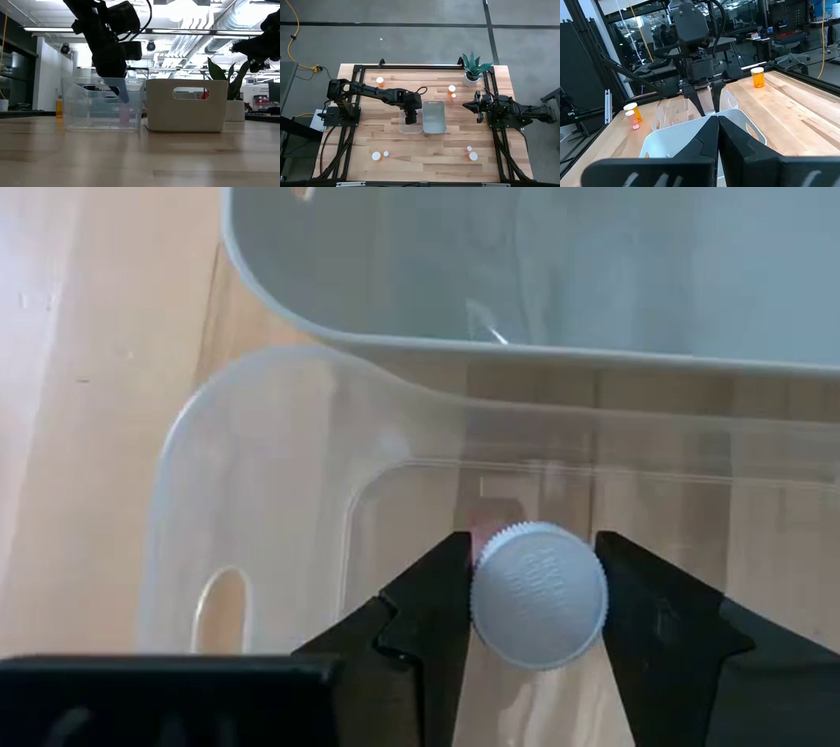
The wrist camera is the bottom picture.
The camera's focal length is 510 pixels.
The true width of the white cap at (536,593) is 0.024 meters.
